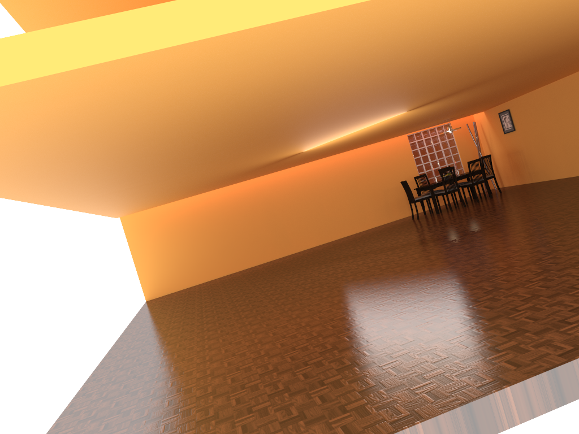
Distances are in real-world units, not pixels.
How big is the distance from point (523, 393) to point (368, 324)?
1.59 metres

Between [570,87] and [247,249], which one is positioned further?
[247,249]

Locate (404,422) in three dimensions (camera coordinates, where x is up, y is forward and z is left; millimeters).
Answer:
(-856, 2088, -479)

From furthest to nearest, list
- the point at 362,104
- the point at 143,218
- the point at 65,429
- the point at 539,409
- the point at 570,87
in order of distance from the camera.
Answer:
the point at 143,218
the point at 570,87
the point at 362,104
the point at 65,429
the point at 539,409

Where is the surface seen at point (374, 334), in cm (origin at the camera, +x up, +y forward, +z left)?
(-79, 339, -58)

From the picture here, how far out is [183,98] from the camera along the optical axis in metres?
2.67

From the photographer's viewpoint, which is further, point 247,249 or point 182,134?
point 247,249

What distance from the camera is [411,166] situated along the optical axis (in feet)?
36.2

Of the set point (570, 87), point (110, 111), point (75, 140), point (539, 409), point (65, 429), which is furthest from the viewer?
point (570, 87)

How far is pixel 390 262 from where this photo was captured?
19.6 feet

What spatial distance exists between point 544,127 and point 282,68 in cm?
824

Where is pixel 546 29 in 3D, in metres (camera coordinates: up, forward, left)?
(1.43, 3.83, -1.96)

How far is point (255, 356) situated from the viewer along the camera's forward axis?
3.72m

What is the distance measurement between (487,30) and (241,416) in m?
2.81

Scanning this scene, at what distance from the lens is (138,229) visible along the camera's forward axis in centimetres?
996

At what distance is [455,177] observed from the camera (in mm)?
9452

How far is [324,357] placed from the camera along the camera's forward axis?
3.23 m

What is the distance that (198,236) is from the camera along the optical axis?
10169mm

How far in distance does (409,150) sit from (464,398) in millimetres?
9377

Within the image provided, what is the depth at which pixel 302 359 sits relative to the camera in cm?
332

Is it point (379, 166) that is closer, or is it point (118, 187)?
point (118, 187)

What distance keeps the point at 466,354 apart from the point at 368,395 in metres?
0.57

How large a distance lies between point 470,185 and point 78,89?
28.5ft
